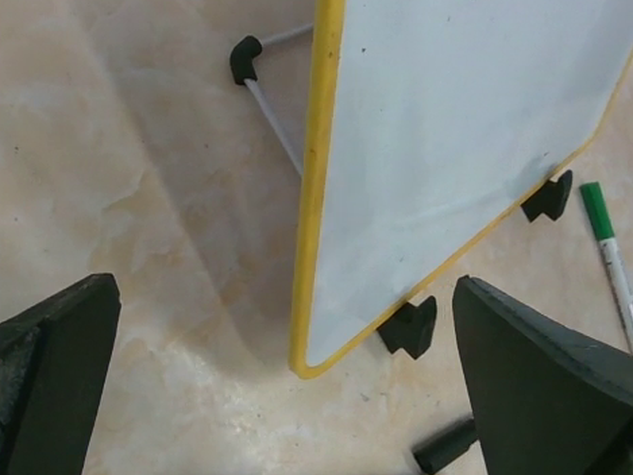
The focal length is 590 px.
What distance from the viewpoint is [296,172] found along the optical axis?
0.29m

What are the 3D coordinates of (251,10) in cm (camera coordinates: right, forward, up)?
(-3.4, 29.9, 11.9)

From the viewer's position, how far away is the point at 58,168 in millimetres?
225

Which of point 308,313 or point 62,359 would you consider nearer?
point 62,359

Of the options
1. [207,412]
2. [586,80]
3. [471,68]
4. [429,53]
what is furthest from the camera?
[586,80]

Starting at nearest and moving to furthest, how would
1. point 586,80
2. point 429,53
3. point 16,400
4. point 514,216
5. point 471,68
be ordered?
point 16,400 → point 429,53 → point 471,68 → point 586,80 → point 514,216

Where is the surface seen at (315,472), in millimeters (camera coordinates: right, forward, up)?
(-1, 257, -102)

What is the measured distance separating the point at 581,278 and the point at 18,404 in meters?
0.38

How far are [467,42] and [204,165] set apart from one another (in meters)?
0.12

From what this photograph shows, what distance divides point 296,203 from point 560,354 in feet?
0.65

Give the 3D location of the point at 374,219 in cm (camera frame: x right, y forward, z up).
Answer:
(2.0, 21.0, 0.7)

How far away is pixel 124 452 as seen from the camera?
8.47 inches

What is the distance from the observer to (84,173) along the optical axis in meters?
0.23

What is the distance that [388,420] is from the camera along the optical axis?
0.937 ft

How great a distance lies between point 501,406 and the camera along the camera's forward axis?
11.1cm

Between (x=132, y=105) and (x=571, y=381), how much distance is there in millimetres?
214

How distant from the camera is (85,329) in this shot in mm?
120

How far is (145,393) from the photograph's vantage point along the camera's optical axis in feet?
0.74

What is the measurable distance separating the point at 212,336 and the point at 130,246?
51 millimetres

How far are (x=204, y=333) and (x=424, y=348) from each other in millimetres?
105

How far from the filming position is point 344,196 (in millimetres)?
186

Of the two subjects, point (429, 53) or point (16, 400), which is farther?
point (429, 53)
